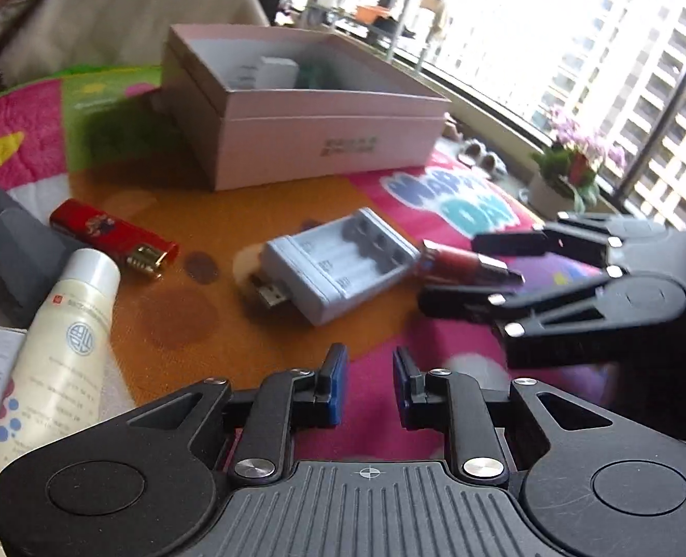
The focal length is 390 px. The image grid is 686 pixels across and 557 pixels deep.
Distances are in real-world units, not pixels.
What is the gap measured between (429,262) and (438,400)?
129mm

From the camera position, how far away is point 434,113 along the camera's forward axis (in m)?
0.296

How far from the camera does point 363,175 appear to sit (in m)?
0.297

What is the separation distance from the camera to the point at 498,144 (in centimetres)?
190.1

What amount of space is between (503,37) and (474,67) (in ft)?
0.931

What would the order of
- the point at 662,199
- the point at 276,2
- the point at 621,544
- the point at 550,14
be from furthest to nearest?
1. the point at 550,14
2. the point at 662,199
3. the point at 276,2
4. the point at 621,544

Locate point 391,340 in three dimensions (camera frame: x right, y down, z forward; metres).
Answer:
(0.024, 0.031, 0.192)

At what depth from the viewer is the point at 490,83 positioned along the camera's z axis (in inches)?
82.14

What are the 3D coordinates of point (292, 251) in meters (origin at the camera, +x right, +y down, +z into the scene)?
(-0.025, -0.013, 0.190)

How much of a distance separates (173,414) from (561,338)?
13.7 cm

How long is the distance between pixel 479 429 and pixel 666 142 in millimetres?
2183

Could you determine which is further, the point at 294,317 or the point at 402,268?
the point at 402,268

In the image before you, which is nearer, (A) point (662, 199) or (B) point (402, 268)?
(B) point (402, 268)

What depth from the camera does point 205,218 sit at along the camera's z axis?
0.216m

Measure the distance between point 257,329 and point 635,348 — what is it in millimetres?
166

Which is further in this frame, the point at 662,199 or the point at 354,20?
the point at 354,20

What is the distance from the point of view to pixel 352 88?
0.389 m

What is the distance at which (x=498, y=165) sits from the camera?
171.8cm

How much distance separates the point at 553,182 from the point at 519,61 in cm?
101.3

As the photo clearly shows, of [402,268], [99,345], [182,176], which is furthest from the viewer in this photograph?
[182,176]

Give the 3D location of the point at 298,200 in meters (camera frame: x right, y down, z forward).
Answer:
(-0.030, -0.051, 0.252)

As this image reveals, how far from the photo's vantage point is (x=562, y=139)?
1.399 metres

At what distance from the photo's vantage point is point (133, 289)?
168 mm
